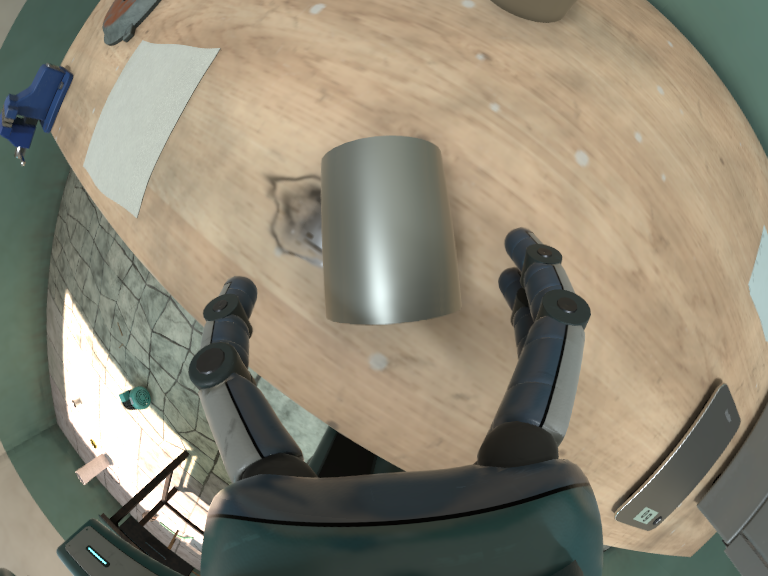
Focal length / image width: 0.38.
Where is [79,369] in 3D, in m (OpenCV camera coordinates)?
(-2.705, 0.724, 1.537)

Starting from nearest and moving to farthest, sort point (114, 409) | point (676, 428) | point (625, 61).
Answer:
point (625, 61), point (676, 428), point (114, 409)

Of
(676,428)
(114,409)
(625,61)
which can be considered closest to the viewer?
(625,61)

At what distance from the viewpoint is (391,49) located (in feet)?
0.605

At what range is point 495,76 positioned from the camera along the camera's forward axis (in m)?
0.179

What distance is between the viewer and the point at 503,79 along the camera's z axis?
7.01 inches

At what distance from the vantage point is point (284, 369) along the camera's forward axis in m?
0.233

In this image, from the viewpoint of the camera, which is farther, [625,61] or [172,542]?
[172,542]

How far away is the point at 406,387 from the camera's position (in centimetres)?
22.3

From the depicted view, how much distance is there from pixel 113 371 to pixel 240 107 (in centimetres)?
232.2

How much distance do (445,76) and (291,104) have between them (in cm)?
12.5

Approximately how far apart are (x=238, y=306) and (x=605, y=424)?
1.032ft

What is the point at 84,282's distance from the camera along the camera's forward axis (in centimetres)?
137.0

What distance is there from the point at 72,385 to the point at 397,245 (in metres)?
3.565

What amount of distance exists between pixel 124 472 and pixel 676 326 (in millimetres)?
3677

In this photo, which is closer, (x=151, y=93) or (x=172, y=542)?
(x=151, y=93)

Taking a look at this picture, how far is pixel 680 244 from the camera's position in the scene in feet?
0.572

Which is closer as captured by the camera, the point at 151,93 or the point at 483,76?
the point at 483,76

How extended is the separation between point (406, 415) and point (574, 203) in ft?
0.707

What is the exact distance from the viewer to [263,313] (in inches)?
8.98

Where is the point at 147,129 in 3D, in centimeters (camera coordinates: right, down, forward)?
(-26.1, -17.5, 21.8)

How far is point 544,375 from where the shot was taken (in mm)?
52

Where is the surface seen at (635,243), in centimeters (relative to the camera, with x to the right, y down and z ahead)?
(21.2, -3.7, 18.3)
